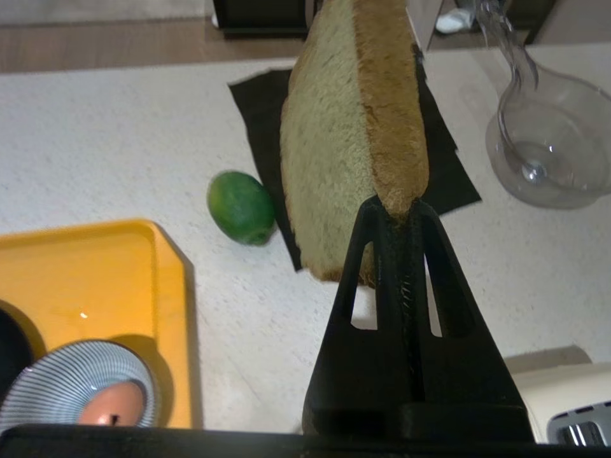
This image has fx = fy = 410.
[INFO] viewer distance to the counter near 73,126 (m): 0.513
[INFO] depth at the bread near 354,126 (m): 0.114
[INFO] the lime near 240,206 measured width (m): 0.087
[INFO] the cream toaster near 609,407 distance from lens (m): 0.275
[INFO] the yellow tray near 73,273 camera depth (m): 0.437
